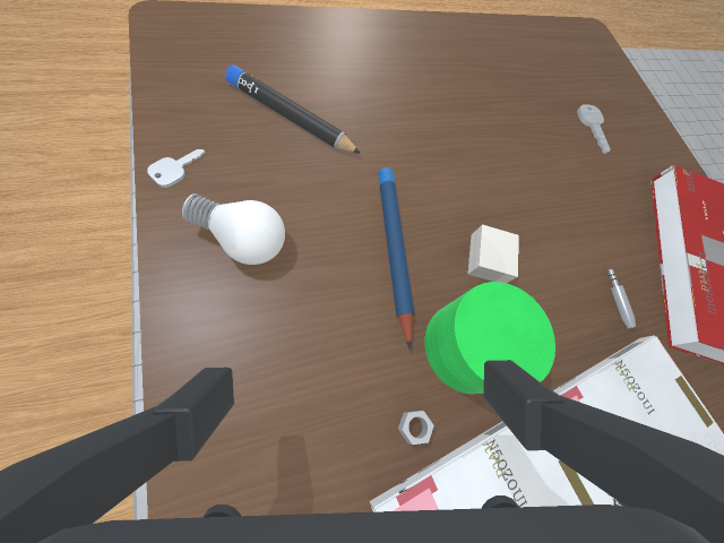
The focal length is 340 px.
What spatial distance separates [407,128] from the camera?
0.911ft

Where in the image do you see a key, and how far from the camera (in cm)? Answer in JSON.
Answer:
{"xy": [172, 169], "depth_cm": 22.2}

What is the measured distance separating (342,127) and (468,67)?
0.151 meters

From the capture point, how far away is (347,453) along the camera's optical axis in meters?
0.184

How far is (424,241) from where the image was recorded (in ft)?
0.792

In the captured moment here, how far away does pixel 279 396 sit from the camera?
0.615ft

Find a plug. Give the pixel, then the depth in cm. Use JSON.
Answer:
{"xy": [622, 301], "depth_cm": 24.7}

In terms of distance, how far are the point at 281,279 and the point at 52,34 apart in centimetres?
148.1

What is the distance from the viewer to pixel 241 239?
0.595ft

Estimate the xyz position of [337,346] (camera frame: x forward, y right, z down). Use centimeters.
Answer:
(20.3, -1.4, 4.5)

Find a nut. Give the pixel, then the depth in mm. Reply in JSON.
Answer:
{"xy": [425, 428], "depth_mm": 190}

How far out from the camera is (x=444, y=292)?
0.230 metres

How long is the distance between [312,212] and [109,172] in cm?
100.9

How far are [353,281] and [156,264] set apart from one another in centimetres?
11.7

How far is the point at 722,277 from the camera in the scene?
0.254m

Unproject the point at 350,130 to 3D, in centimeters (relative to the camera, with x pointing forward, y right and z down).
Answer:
(26.5, -0.9, -10.9)

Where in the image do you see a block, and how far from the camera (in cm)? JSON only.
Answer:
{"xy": [493, 255], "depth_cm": 22.9}

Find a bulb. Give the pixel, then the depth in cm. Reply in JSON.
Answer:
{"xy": [239, 227], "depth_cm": 18.1}

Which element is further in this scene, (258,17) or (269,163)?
(258,17)

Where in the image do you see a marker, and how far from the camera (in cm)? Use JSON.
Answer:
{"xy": [396, 253], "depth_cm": 22.1}

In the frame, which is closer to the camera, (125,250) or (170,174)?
(170,174)

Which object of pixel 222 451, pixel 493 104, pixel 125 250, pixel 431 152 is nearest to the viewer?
pixel 222 451

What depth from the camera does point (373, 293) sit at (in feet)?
0.721
